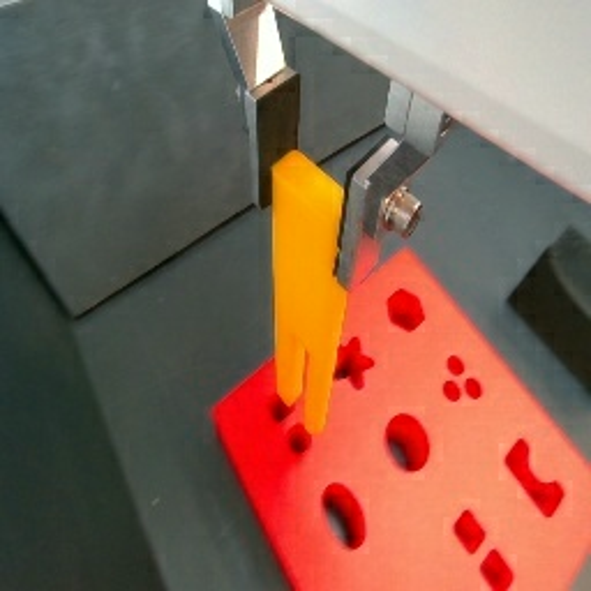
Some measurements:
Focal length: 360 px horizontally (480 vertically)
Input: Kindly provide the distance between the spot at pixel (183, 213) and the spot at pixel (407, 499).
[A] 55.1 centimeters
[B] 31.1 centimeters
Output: B
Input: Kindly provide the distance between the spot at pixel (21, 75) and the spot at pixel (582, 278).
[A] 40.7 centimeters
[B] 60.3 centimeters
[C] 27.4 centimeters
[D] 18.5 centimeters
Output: B
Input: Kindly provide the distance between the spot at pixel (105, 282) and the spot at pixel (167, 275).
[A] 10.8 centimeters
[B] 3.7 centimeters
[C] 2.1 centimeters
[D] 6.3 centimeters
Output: D
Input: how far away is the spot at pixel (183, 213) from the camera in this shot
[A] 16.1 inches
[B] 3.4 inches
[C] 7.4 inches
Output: A
